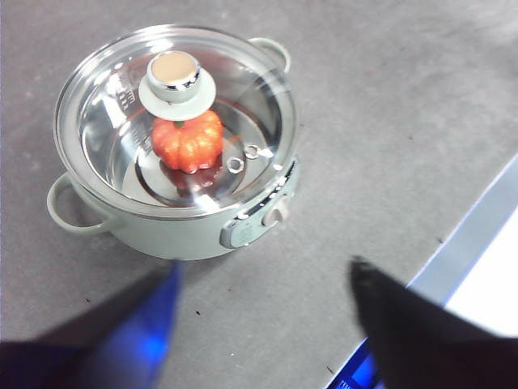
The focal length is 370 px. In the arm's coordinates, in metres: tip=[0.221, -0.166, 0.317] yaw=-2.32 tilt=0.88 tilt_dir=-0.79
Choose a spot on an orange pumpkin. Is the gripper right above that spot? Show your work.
Orange pumpkin: pixel (187, 142)
Where the gripper would land: (252, 360)
Offset right in the image ≈ -0.076 m
Offset up in the image ≈ 0.207 m
Image right, in the arm's axes = (cos(yaw), sin(yaw)) = (cos(-2.32), sin(-2.32)) = (-0.681, -0.732)
Image up, in the arm's axes = (-sin(yaw), cos(yaw)) = (0.732, -0.681)
Move = offset right × image right + offset up × image up = -0.076 × (-0.681, -0.732) + 0.207 × (0.732, -0.681) = (0.203, -0.085) m
Goal = tip + move = (0.221, -0.166) + (0.203, -0.085) = (0.424, -0.251) m
Distance to move = √(0.203² + (-0.085)²) = 0.220 m
Lined up (within 0.02 m)? 0.220 ≥ 0.02, so no
